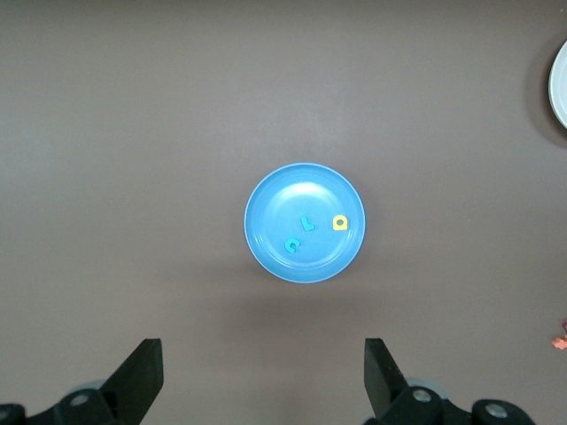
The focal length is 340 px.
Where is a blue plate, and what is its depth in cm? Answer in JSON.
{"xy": [304, 216], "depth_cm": 57.3}
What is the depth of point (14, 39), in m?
0.574
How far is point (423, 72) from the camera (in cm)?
55.3
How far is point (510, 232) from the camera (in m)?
0.572
